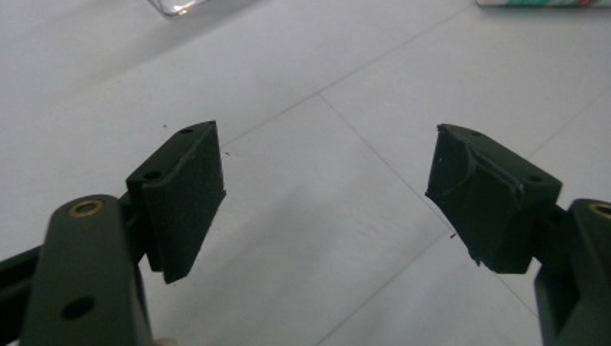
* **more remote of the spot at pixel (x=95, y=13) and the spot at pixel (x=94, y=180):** The spot at pixel (x=95, y=13)
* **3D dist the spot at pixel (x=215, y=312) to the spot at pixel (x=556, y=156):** 17 centimetres
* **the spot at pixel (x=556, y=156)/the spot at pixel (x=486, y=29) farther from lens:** The spot at pixel (x=486, y=29)
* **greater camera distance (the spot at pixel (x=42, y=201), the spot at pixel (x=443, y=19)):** The spot at pixel (x=443, y=19)
